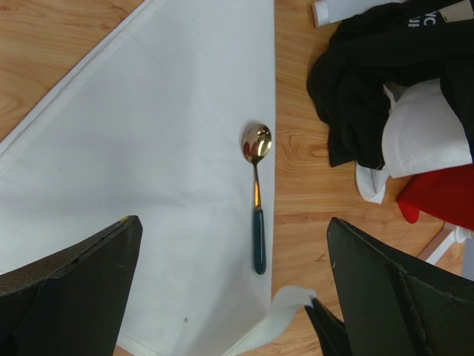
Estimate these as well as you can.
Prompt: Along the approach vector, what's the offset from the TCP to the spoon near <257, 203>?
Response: About 16.8 centimetres along the axis.

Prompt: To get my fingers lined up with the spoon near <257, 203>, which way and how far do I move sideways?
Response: About 2.7 centimetres to the right, I think.

